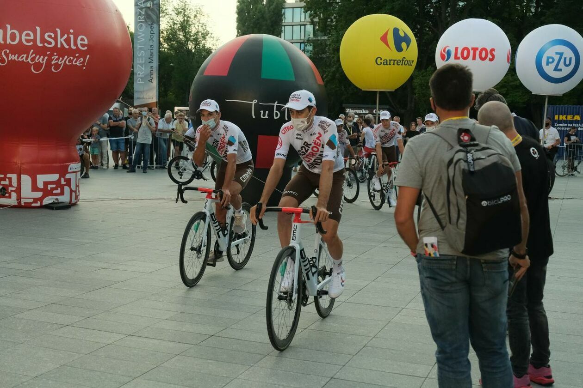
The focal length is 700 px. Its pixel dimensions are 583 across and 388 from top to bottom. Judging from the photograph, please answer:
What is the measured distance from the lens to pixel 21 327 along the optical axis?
18.2ft

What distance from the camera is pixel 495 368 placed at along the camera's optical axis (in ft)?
11.2

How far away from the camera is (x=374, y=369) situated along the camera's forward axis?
4812 mm

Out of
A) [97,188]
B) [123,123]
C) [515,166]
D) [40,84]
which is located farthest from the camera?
[123,123]

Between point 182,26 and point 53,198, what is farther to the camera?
point 182,26

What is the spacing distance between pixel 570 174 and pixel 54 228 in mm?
19370

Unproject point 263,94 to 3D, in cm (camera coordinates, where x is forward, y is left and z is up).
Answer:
(1187, 47, 169)

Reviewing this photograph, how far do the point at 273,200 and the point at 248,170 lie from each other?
14.6 ft

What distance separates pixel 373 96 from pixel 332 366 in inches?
1710

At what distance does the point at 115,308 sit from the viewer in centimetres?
621

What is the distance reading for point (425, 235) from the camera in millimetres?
3346

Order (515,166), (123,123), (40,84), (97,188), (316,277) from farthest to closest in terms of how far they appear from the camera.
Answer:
(123,123) > (97,188) > (40,84) > (316,277) > (515,166)

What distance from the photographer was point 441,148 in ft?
10.8

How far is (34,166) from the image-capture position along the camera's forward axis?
12195 millimetres

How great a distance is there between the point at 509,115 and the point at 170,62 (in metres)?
77.4

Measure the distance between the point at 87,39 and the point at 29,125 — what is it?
179 cm

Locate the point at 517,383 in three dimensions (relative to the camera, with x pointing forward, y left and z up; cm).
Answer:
(443, -143, -120)

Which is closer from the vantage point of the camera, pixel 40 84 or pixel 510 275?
pixel 510 275

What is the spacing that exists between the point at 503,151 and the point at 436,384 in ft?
6.03

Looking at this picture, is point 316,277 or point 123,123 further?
point 123,123

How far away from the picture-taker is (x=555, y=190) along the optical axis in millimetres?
18672

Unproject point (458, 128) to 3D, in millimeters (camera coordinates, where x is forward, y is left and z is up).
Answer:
(3328, -795, 312)

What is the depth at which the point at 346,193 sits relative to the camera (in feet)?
49.3
